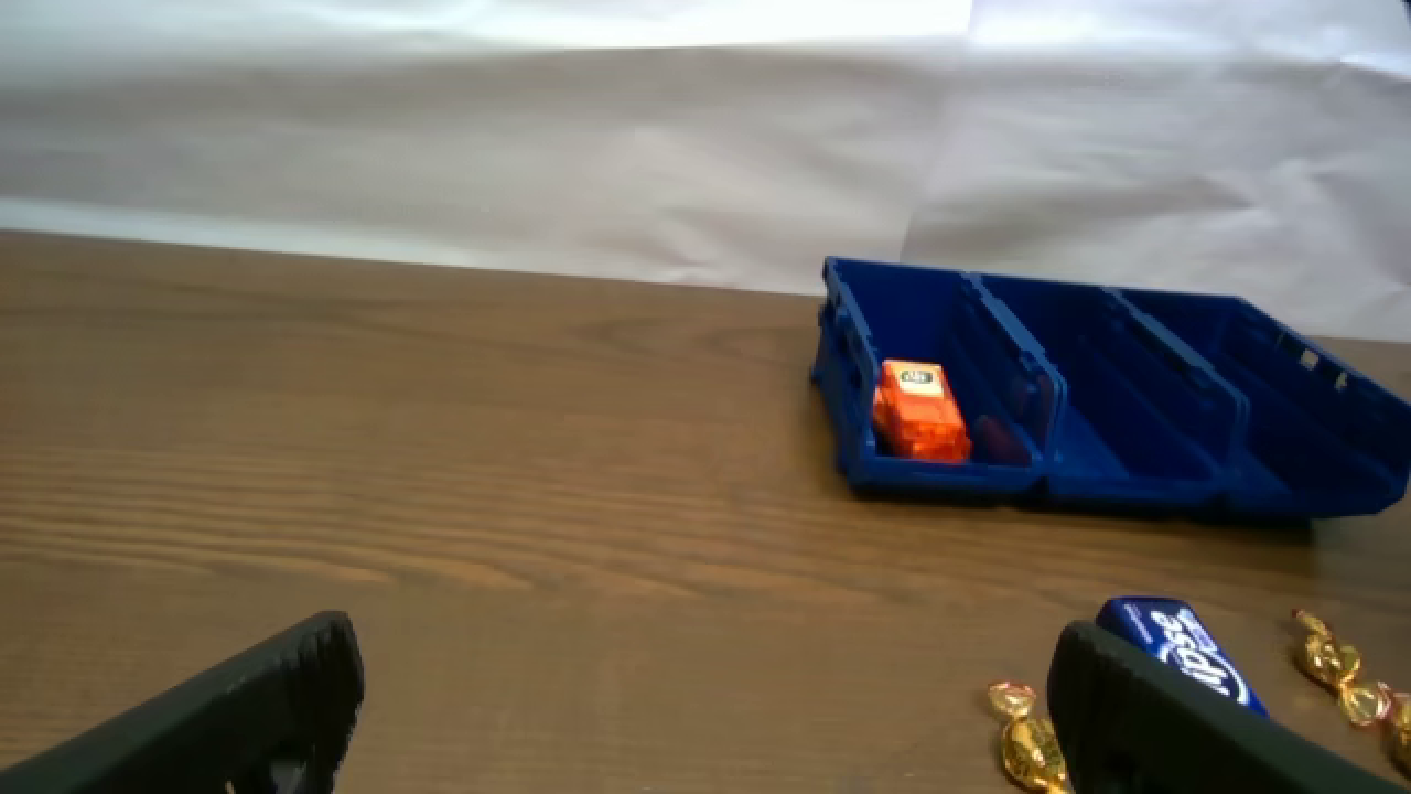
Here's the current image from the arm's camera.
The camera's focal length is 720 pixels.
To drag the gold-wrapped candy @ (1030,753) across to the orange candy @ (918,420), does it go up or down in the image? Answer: Up.
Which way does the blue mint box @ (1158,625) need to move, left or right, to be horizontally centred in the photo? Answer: Left.
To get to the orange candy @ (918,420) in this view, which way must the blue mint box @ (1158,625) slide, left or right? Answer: Left.
